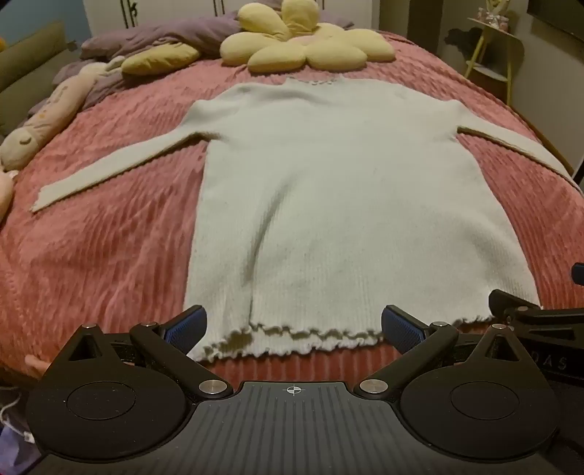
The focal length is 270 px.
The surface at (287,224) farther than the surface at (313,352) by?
0.055 metres

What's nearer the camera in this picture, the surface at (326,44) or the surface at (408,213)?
The surface at (408,213)

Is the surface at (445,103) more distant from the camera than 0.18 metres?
Yes

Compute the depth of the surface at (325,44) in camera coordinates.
0.582 metres

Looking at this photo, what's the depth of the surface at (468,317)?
0.218 metres

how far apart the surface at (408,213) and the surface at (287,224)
0.134 metres

